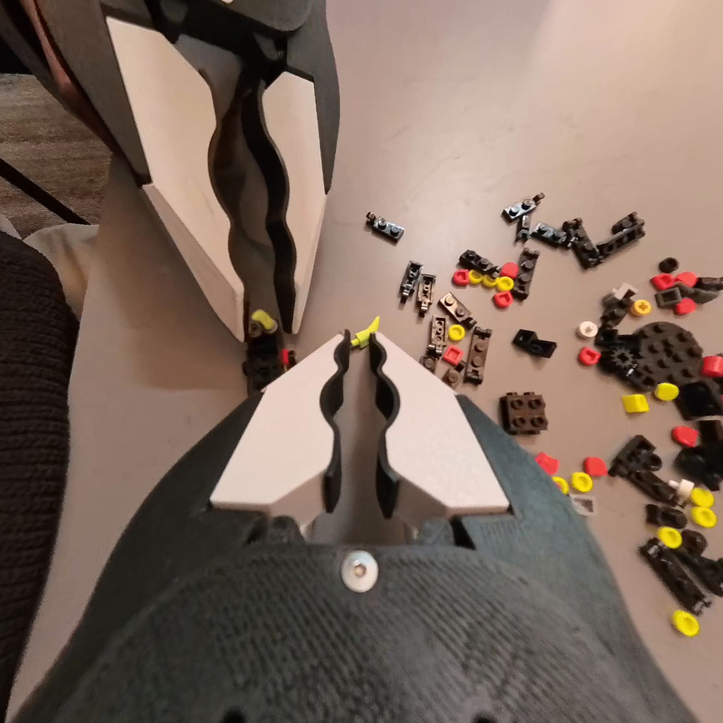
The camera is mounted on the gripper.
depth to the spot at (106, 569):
53 millimeters
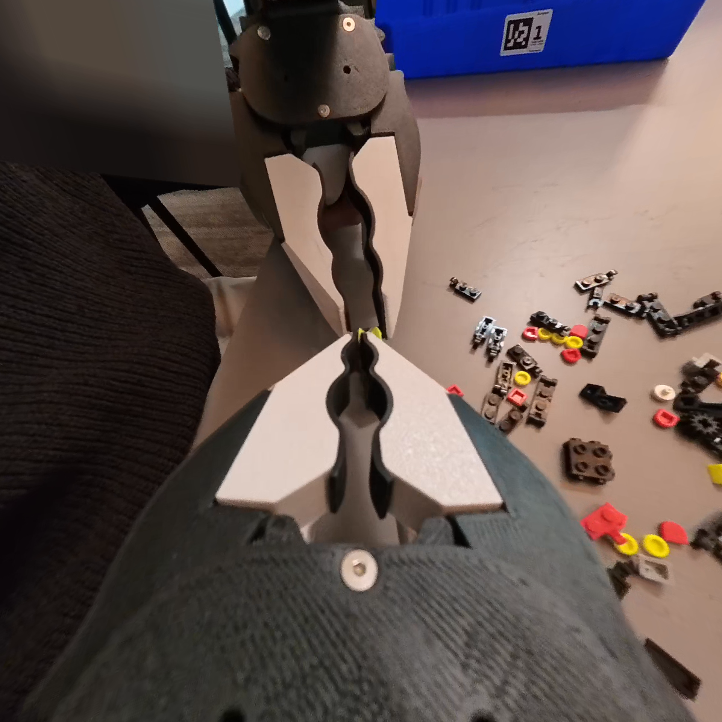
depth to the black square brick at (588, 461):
143 millimeters
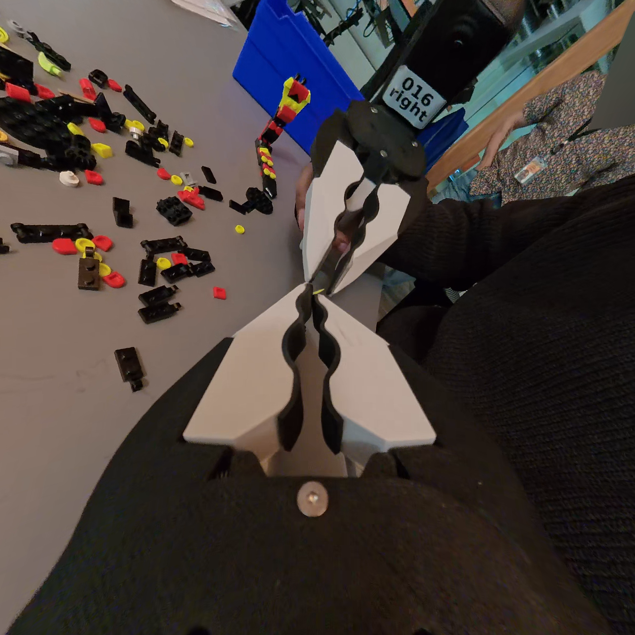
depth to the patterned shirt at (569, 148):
1263 millimeters
